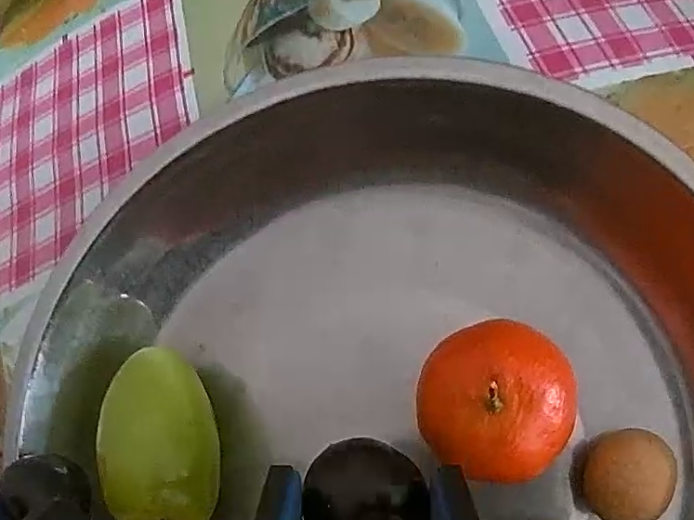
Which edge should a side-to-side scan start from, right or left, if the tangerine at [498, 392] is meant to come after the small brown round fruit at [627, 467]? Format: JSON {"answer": "right"}
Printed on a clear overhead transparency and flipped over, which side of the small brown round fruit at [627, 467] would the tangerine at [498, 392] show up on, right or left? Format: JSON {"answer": "right"}
